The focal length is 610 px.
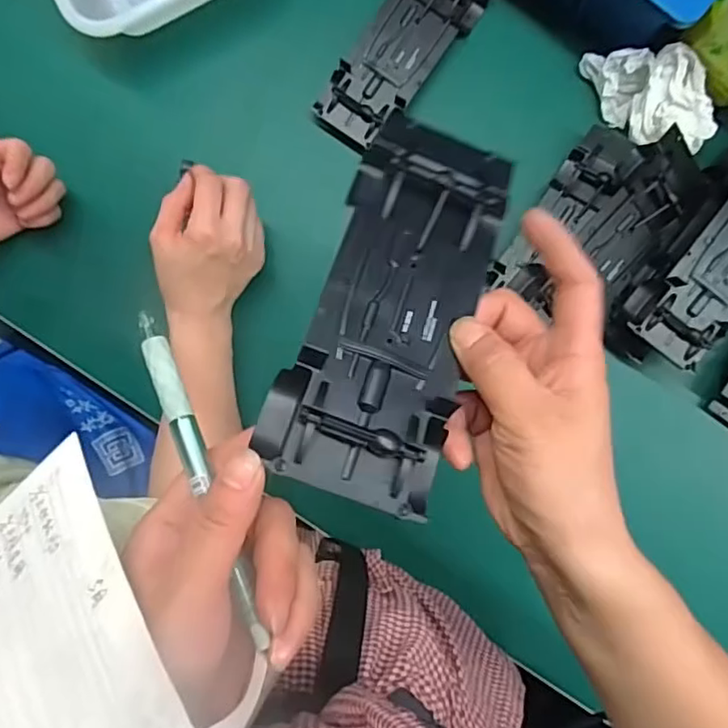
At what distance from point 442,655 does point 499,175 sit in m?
0.303

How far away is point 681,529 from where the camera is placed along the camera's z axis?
585 millimetres

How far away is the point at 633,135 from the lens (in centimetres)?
50.7

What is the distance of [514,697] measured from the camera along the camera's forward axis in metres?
0.420

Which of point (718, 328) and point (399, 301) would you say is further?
point (718, 328)

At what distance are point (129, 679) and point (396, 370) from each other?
0.147 metres

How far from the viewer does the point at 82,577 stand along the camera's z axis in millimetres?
213

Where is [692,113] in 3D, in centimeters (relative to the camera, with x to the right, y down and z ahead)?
(26.1, -19.8, 48.3)

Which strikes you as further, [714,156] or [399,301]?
[714,156]

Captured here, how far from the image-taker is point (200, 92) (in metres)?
0.562

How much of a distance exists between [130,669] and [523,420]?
0.163 meters

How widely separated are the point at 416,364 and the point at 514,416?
0.153ft

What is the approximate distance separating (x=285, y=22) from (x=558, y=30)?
24.0 cm

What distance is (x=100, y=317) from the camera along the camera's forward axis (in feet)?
1.959

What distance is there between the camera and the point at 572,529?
247mm

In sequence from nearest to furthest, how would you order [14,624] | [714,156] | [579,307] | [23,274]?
[14,624] → [579,307] → [714,156] → [23,274]

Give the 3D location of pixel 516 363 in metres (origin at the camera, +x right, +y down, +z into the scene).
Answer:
(0.062, 0.000, 0.247)

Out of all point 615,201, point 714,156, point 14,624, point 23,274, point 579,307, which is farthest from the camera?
point 23,274

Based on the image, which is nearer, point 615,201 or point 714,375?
point 615,201

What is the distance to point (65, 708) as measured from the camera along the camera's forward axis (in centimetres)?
19.6

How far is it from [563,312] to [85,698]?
231 mm

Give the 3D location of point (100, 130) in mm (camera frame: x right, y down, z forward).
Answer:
(-251, -223, 581)

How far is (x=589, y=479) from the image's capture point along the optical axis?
0.817 feet
